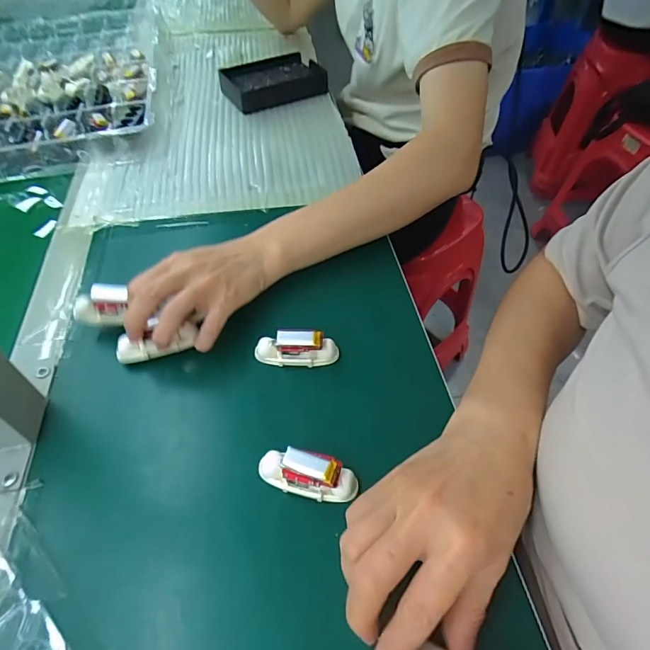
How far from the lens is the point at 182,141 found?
0.54 metres

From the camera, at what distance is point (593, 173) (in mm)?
1516

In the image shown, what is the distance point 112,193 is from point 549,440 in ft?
1.60

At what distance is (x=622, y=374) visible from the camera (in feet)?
0.66

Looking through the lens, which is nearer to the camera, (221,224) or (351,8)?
(221,224)

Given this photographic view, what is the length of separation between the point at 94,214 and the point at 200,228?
11.5 centimetres

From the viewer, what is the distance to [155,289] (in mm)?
308

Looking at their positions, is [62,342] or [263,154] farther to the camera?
[263,154]

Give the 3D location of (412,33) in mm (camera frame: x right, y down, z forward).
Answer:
(91, -302, 447)

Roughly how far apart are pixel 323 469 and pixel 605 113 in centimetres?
161.2

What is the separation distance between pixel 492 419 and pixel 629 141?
1342 mm

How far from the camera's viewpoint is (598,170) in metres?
1.49

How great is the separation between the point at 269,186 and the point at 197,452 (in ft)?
1.00

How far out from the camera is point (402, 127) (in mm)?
659

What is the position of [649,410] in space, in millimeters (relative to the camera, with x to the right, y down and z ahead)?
(141, 37, 188)

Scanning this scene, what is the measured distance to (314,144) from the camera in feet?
1.74

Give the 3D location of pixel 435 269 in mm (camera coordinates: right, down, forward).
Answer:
(222, -111, 864)

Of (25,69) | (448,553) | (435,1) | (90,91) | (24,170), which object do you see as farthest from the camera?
(25,69)

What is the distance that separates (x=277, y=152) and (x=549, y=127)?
1731 millimetres

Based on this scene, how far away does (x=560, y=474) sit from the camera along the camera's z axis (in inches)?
9.25

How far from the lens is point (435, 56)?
418mm

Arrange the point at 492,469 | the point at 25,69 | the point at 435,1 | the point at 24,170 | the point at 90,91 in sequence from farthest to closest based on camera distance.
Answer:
the point at 25,69 > the point at 90,91 > the point at 24,170 > the point at 435,1 > the point at 492,469

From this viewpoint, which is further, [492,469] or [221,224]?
[221,224]
